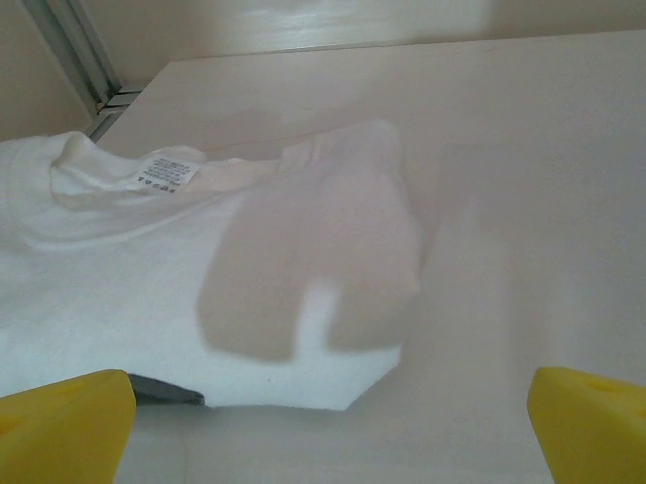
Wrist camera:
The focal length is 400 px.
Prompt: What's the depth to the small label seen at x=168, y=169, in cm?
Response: approximately 23.1 cm

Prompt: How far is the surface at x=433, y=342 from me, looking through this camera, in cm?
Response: approximately 17.9 cm

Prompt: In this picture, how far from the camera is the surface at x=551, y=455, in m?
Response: approximately 0.086 m

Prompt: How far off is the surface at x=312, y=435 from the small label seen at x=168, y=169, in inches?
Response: approximately 6.5 in

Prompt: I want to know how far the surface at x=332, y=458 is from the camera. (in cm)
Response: approximately 15.1 cm

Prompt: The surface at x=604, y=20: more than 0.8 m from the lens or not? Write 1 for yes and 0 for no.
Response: 0

